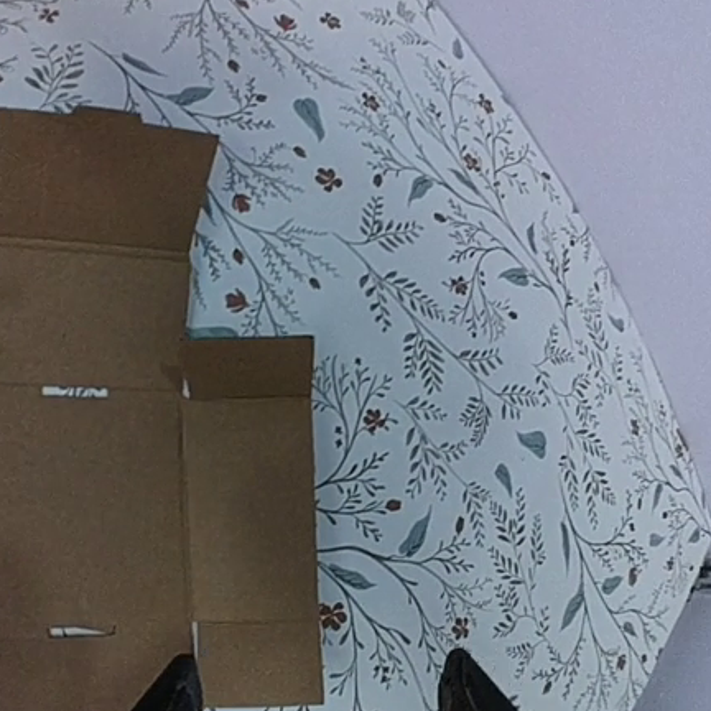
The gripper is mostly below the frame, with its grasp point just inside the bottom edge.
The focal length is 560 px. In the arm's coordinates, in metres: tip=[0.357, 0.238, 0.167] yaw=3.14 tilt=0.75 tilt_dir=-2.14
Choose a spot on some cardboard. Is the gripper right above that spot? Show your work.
Cardboard: at (53, 496)
Where the gripper would land: (157, 569)
Offset right in the image ≈ -0.046 m
Offset up in the image ≈ 0.032 m
Image right, in the arm's axes = (cos(yaw), sin(yaw)) = (cos(3.14), sin(3.14)) = (-1.000, 0.002)
Image up, in the arm's axes = (-sin(yaw), cos(yaw)) = (-0.002, -1.000)
Move = offset right × image right + offset up × image up = -0.046 × (-1.000, 0.002) + 0.032 × (-0.002, -1.000) = (0.046, -0.032) m
Goal = tip + move = (0.357, 0.238) + (0.046, -0.032) = (0.403, 0.206) m
Length of the move = √(0.046² + (-0.032)²) = 0.056 m
Lined up (within 0.02 m)? 0.056 ≥ 0.02, so no
